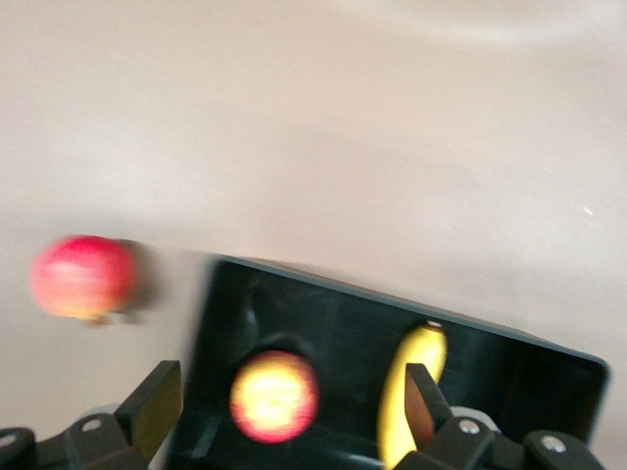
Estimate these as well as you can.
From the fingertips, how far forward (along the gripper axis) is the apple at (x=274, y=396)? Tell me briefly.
Still 15.5 cm.
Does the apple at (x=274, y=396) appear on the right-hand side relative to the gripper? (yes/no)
no
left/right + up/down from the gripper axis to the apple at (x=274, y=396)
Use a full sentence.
It's 2.6 cm to the left and 8.7 cm down in the gripper's frame.
